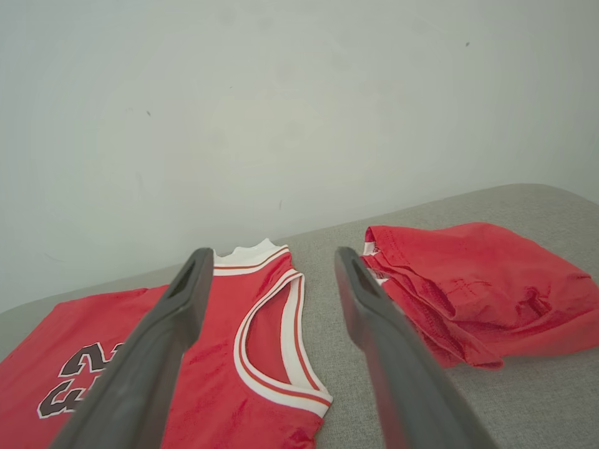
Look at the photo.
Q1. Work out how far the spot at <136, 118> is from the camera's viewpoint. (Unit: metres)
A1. About 0.537m.

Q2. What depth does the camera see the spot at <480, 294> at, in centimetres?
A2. About 21.2cm.

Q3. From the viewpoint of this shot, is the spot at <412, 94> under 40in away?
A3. Yep.

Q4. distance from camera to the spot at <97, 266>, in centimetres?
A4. About 67.3cm.

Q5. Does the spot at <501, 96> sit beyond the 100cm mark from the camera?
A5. Nope.

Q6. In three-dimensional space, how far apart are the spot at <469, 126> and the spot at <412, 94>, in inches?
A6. About 4.9in.

